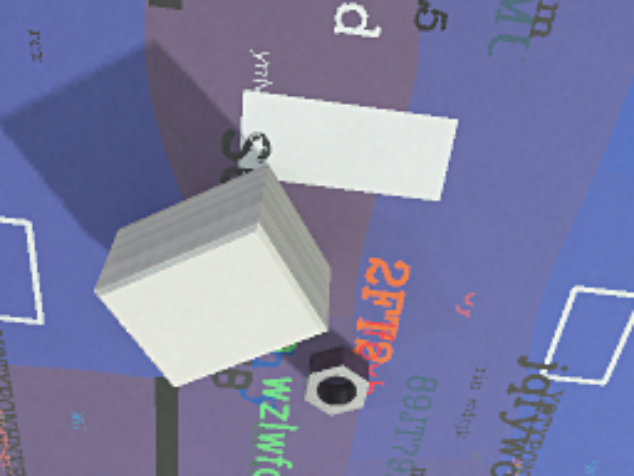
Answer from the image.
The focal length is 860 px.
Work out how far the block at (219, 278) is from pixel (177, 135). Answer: A straight line from the block at (219, 278) to pixel (177, 135) would be 4cm long.
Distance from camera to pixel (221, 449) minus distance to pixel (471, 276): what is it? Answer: The difference in camera distance, pixel (221, 449) minus pixel (471, 276), is 4cm.
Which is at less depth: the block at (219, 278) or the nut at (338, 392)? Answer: Of the block at (219, 278) and the nut at (338, 392), the lower depth value goes to the block.
